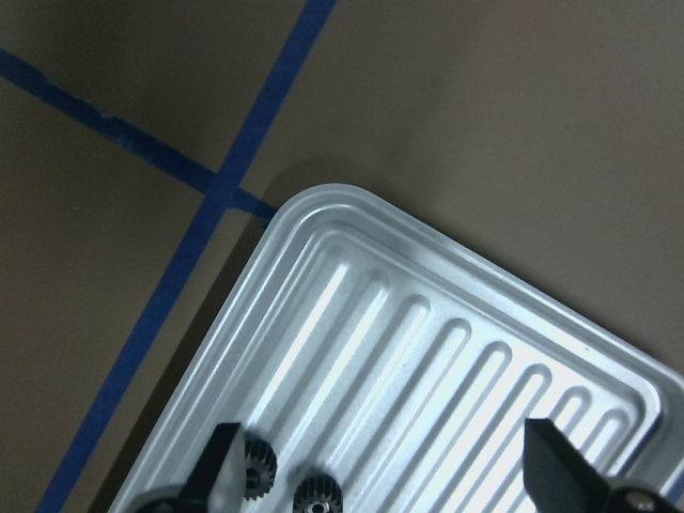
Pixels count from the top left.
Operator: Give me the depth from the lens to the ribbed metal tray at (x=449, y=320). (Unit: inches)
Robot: 8.2 inches
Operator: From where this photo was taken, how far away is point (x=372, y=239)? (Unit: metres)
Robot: 0.204 metres
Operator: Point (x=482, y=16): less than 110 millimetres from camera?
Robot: no
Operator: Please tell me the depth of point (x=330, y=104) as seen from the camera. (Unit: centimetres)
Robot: 19.9 centimetres
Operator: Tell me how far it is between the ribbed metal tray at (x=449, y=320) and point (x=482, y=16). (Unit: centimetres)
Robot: 12.2 centimetres
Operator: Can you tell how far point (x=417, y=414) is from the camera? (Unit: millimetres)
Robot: 215 millimetres
